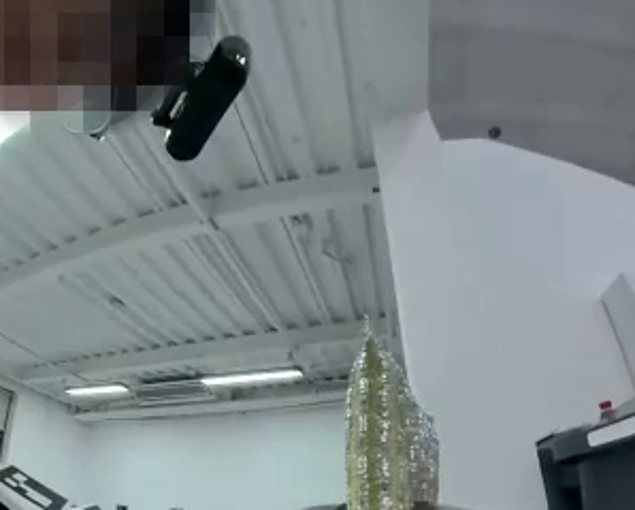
(1) In terms of distance from the camera, by what margin does the spot at pixel 546,65 exceed the spot at pixel 631,227? Measure in metres.
Solution: 1.68
(2) In terms of distance from the camera, by what margin does the spot at pixel 286,479 exceed the spot at pixel 580,372? Measure in metres.
Solution: 2.18
(3) Where along the depth axis is the spot at pixel 188,502, counting from the camera? Measure in metres.
Solution: 3.55
(4) Tell me how far into the scene the spot at pixel 90,372 sits, measured from the camera. Measure in metres.
Solution: 3.69
